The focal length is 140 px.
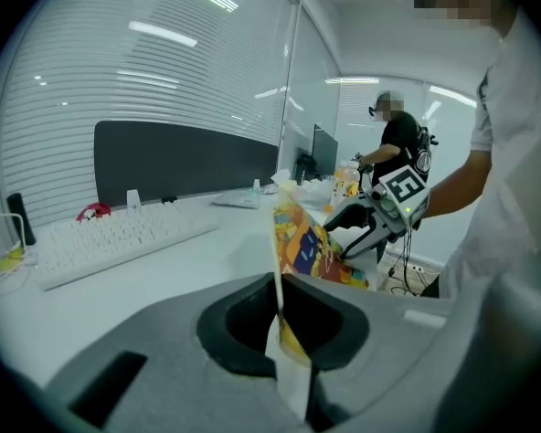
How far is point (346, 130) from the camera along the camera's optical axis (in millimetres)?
1503

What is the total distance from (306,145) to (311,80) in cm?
58.7

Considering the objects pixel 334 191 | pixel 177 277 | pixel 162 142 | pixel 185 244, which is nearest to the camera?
pixel 177 277

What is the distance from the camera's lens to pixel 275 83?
597 mm

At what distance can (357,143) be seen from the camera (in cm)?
147.9

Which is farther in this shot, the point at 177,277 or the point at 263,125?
the point at 263,125

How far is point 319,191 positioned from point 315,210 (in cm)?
8.6

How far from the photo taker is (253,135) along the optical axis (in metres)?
0.634

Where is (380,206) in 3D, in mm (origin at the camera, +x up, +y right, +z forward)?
(15, 200, 208)

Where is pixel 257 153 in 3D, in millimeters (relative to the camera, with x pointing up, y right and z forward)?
(321, -69, 654)

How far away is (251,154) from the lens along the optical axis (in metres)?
0.631

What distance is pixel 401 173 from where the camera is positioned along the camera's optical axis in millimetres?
176

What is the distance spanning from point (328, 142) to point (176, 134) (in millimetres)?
1145

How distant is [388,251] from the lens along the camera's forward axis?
1468 mm

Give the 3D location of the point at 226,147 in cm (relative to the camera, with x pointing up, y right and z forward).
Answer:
(28.0, -18.4, 51.3)

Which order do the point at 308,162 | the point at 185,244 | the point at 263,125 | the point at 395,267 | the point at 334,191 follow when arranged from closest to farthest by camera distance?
the point at 185,244, the point at 334,191, the point at 263,125, the point at 308,162, the point at 395,267

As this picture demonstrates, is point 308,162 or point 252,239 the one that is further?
point 308,162

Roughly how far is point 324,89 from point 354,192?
4.721 feet

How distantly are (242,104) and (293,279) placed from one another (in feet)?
2.359

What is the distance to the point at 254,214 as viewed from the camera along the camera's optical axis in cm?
42.0

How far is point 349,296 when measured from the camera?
0.198 feet

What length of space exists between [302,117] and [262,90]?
478mm

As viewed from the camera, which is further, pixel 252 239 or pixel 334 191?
pixel 334 191
